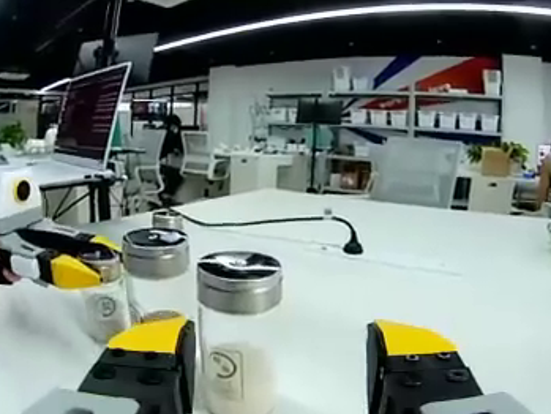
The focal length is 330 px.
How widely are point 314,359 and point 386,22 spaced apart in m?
4.96

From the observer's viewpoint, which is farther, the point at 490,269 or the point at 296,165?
the point at 296,165

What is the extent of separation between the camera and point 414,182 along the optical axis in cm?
149.2

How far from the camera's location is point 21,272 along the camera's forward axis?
0.25m

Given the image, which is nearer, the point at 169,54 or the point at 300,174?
the point at 300,174

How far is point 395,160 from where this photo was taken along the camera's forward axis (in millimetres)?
1577

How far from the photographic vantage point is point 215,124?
5.46 metres

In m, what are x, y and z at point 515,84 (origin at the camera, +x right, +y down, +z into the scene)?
(3.551, -1.711, 3.725)

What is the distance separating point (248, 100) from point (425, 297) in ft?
17.66

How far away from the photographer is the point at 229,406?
0.665 feet

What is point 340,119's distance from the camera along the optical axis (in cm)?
395.6

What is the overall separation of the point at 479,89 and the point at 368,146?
202.3 centimetres

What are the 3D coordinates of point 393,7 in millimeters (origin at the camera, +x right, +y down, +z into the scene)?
(1289, -2138, 2967)

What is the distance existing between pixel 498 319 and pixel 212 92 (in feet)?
18.59

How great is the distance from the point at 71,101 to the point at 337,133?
502.6cm

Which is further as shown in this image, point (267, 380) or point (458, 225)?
point (458, 225)

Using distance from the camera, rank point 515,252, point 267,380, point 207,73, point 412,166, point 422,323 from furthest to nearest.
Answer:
point 207,73, point 412,166, point 515,252, point 422,323, point 267,380

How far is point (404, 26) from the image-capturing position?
409.4 centimetres

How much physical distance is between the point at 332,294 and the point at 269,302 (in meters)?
0.26

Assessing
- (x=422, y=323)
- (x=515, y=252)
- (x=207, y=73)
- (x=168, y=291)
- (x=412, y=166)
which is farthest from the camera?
(x=207, y=73)

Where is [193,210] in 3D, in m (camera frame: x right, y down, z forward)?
(-0.221, 0.013, 0.882)

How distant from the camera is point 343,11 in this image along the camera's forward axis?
3281 millimetres

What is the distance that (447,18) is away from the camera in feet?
11.80
